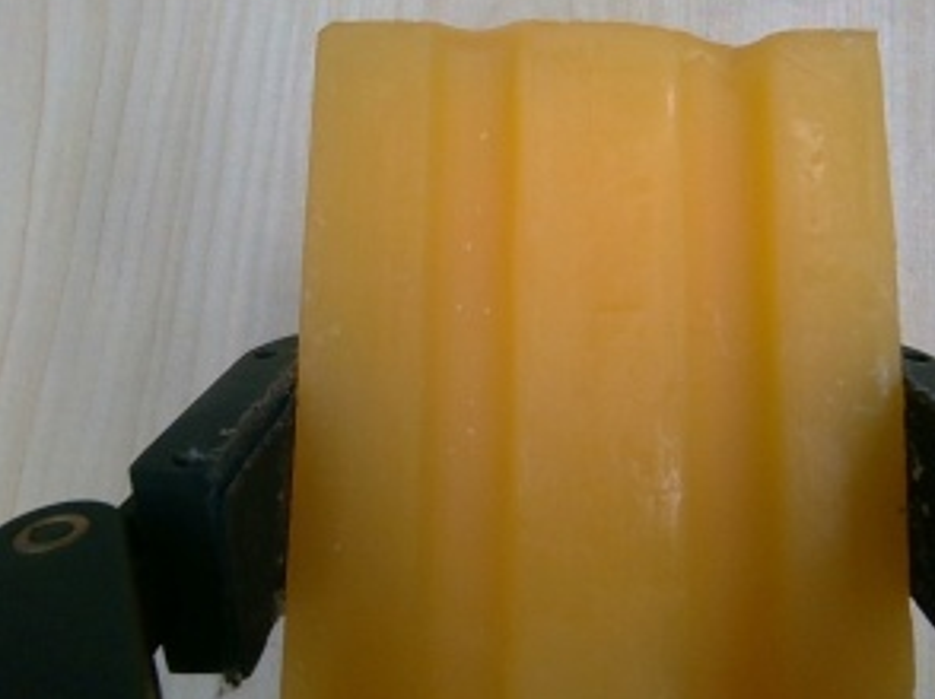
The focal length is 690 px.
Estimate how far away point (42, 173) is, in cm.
17.0
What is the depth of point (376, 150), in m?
0.076
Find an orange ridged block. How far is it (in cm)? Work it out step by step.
Location: (599, 532)
Opposite edges: (303, 366), (898, 366)
Size in the image = 898 - 303 = 595 px
Physical size: about 6.5 cm
Distance from the camera = focal length * physical size / size in the image = 690 * 6.5 / 595 = 7.5 cm
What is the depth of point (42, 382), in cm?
16.4
